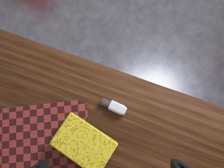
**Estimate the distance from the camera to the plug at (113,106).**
It's about 13.0 inches away.

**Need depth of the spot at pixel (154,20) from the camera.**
It's 54.8 inches away.

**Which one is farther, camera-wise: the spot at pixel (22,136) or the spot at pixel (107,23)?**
The spot at pixel (107,23) is the farther one.

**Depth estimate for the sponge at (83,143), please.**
It's 11.9 inches away.

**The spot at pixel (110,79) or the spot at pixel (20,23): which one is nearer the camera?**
Closer: the spot at pixel (110,79)

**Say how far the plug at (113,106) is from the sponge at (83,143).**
Around 2.9 inches.

